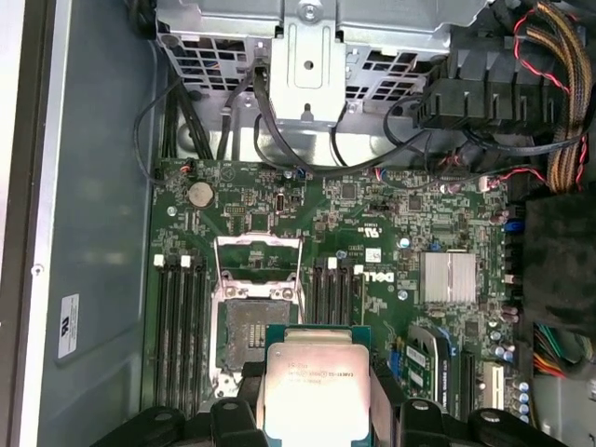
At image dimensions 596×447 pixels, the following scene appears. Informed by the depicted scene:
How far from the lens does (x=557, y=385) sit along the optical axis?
291 mm

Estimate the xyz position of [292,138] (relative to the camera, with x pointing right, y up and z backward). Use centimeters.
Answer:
(-0.3, 7.9, -32.8)

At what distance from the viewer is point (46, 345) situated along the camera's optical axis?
0.152 meters

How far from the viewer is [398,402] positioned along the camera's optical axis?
0.114 metres

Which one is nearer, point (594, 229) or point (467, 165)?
point (594, 229)

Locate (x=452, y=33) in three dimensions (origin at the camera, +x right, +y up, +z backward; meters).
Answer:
(0.103, 0.128, -0.241)

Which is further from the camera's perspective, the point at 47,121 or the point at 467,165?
the point at 467,165

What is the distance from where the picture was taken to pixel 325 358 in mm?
151

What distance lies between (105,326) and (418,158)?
281 millimetres

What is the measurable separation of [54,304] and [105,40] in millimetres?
147

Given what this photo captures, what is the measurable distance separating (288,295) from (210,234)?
0.265ft

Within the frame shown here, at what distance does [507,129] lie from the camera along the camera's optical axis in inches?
10.68

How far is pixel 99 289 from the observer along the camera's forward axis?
0.721 ft

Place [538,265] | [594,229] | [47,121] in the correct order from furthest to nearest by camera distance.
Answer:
[538,265] → [594,229] → [47,121]

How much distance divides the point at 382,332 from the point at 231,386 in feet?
0.428

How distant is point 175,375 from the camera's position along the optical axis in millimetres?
294

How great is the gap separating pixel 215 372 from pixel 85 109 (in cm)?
21.2

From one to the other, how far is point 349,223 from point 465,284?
107mm

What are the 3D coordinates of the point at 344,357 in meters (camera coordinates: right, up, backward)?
(0.020, -0.053, -0.151)

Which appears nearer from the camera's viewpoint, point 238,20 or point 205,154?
point 238,20

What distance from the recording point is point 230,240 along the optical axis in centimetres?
30.3

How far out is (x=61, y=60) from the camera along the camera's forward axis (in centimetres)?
15.7

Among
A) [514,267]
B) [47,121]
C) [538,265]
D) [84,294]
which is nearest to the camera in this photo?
[47,121]
